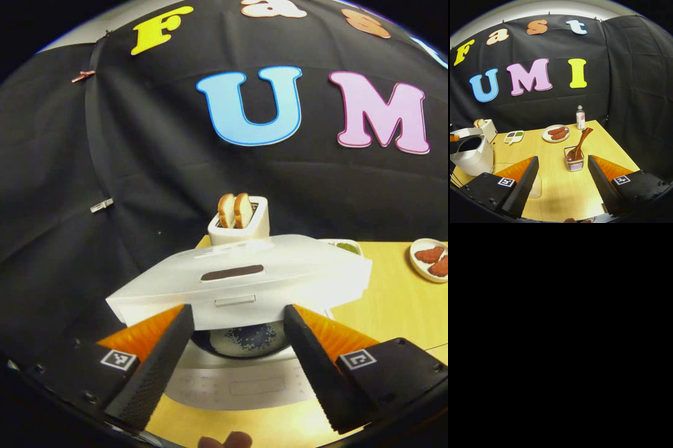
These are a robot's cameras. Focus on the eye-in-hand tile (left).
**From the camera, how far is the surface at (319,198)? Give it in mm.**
Close to 578 mm.

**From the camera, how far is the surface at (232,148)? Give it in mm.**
Close to 580 mm.

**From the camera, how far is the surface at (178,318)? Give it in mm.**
Close to 128 mm.

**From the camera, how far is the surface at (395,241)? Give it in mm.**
Close to 540 mm.

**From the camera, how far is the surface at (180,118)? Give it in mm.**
Close to 562 mm.

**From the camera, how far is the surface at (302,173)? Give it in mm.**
Close to 557 mm.

